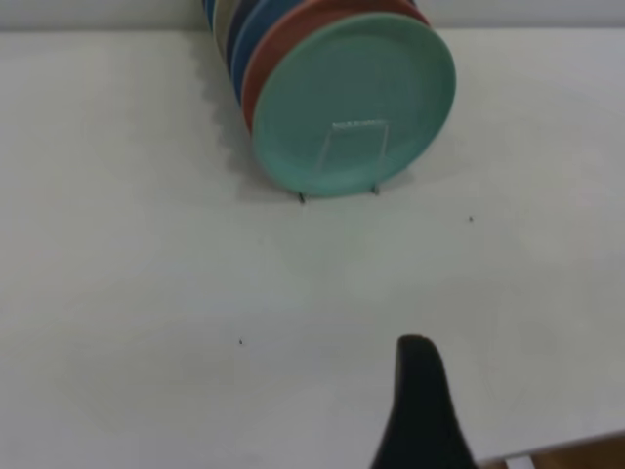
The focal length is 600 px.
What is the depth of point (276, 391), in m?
0.49
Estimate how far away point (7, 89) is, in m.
0.65
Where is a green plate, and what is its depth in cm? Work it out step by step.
Location: (356, 100)
Edges: (260, 163), (445, 47)
Apparent span = sqrt((445 - 260)**2 + (163 - 47)**2) = 218 px
Physical span ~ 19.8 cm
Depth = focal length * physical span / apparent span = 600 * 19.8 / 218 = 54.5 cm
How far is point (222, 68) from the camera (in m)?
0.72
